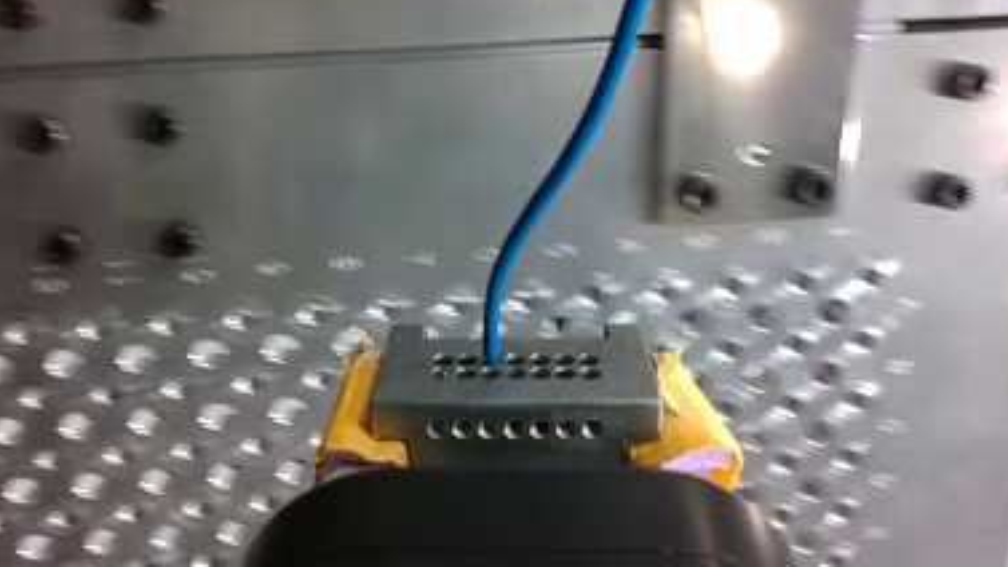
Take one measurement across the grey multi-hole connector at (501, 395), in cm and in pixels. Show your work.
Actual size ~ 4.0 cm
Edge pixels: (372, 395), (659, 395)
Size in pixels = 659 - 372 = 287 px
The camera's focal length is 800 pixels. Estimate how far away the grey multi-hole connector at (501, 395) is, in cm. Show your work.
Depth = focal length * actual size / size in pixels = 800 * 4.0 / 287 = 11.1 cm
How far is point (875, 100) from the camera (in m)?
0.22
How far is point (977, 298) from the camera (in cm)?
23.8
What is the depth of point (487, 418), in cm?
11.2
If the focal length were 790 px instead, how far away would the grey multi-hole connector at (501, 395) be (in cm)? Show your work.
Depth = focal length * actual size / size in pixels = 790 * 4.0 / 287 = 11.0 cm
